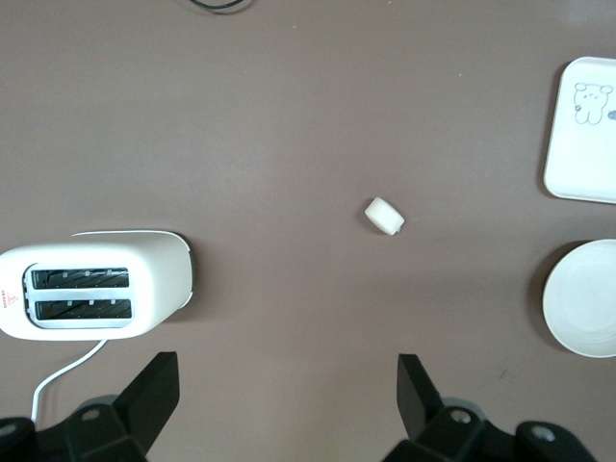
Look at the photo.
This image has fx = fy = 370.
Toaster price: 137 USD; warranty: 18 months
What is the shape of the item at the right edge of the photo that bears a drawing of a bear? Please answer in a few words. Rectangular with rounded corners
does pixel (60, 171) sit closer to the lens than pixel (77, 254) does No
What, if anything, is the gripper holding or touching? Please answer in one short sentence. The gripper is not holding or touching any object.
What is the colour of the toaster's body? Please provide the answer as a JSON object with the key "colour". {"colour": "white"}
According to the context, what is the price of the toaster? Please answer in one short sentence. The price of the toaster is 137 USD.
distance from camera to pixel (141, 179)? 621 millimeters
